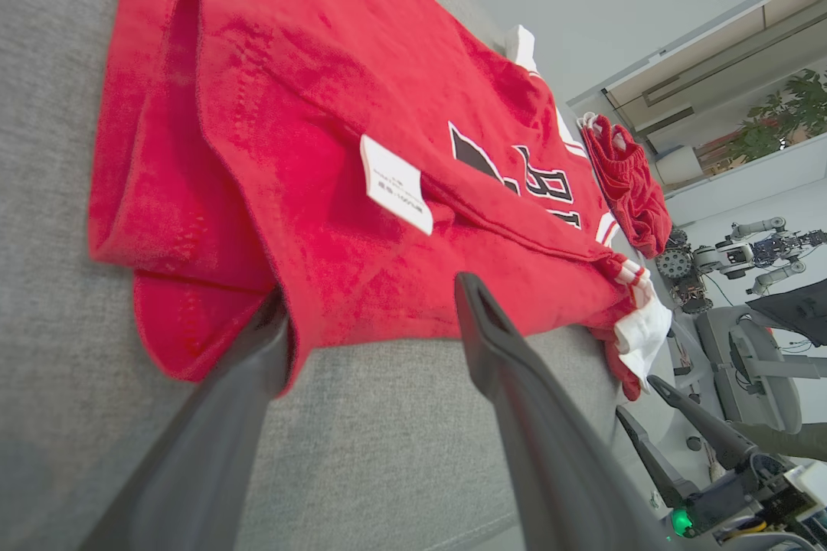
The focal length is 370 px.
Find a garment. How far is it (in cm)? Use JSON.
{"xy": [633, 192], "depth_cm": 44.0}
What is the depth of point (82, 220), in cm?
8.6
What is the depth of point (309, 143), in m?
0.113
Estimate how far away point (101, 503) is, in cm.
8.4
